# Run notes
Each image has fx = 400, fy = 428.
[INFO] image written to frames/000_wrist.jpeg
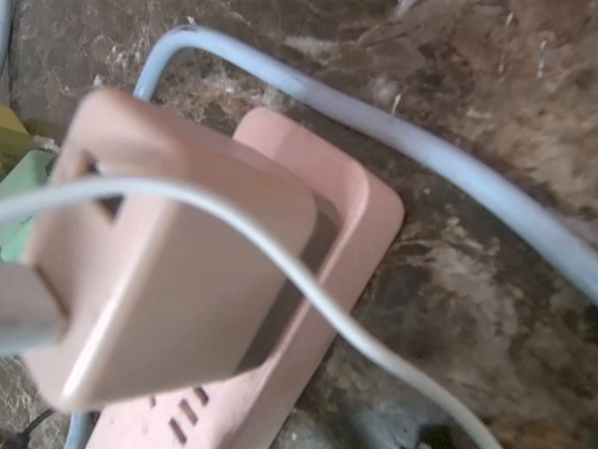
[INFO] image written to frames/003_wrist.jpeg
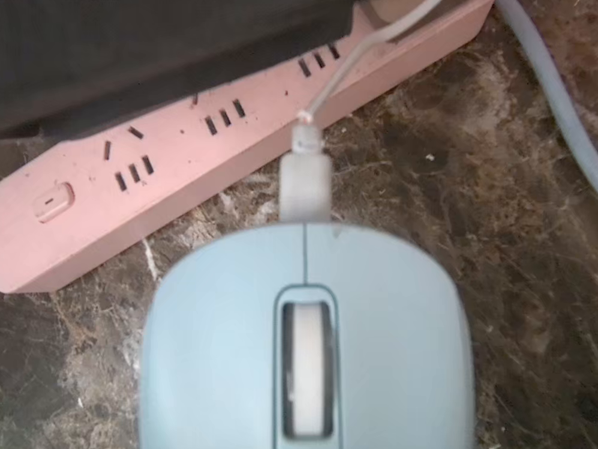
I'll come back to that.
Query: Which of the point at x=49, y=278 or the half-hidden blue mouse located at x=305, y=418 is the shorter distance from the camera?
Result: the half-hidden blue mouse located at x=305, y=418
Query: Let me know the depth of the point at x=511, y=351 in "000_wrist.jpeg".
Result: 8.8 centimeters
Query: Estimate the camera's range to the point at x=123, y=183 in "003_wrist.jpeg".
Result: 16.4 centimeters
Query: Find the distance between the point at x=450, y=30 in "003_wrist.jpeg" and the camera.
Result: 15.7 centimeters
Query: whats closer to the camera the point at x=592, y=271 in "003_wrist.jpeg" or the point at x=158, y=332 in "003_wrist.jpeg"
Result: the point at x=158, y=332 in "003_wrist.jpeg"
